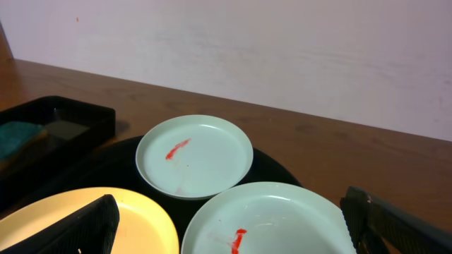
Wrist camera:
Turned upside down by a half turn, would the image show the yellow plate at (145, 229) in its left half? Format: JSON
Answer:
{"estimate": "no"}
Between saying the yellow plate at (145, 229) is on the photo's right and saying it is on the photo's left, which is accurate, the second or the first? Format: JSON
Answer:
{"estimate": "the second"}
